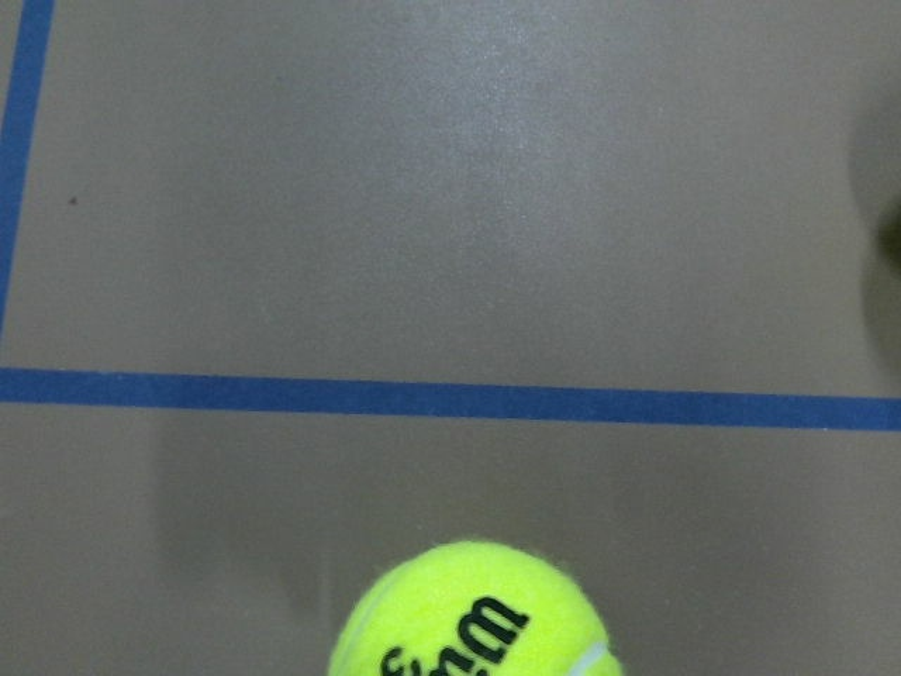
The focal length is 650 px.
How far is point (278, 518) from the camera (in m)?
0.188
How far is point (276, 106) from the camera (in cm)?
20.7
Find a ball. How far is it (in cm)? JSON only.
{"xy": [470, 609], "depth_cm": 13.1}
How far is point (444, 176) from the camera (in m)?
0.205
